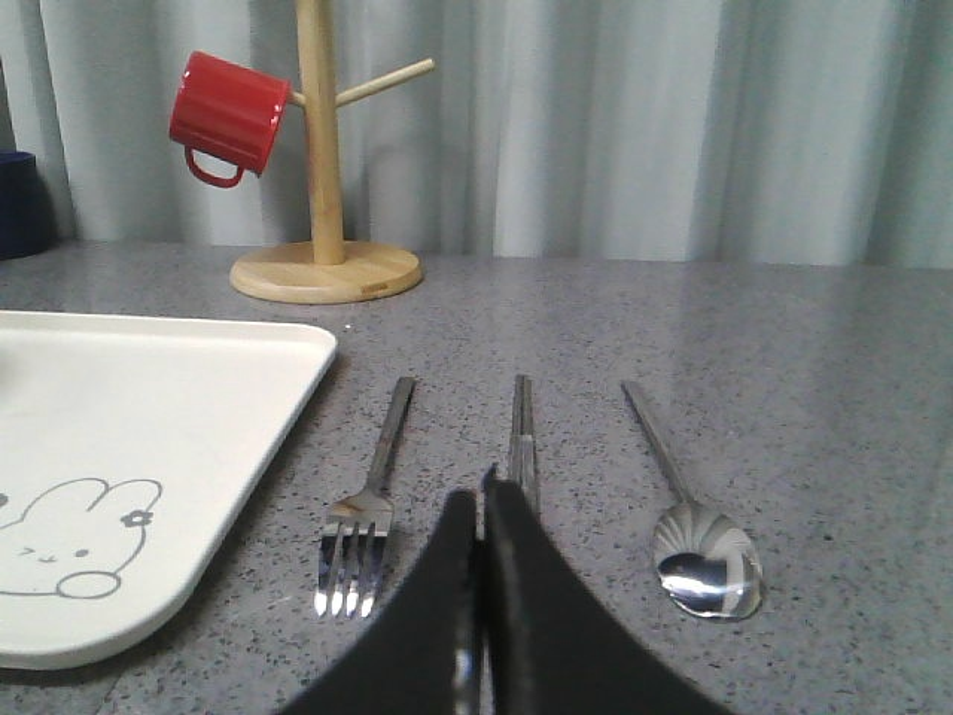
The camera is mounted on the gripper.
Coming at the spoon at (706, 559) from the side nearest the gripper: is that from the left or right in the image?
Left.
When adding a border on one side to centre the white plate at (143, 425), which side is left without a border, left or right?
Right.
